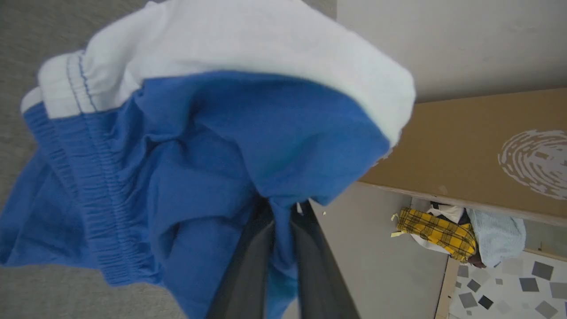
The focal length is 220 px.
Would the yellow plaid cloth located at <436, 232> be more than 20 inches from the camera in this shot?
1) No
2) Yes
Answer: 2
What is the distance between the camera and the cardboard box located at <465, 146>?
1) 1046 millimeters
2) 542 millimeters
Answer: 2
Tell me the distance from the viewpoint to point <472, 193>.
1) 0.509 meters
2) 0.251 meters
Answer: 1
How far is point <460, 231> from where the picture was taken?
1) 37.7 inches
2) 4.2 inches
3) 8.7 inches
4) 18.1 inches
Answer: 1
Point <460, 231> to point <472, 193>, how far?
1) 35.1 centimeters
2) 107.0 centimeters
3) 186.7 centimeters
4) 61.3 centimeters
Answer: 4
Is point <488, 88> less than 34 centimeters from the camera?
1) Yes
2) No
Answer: 2
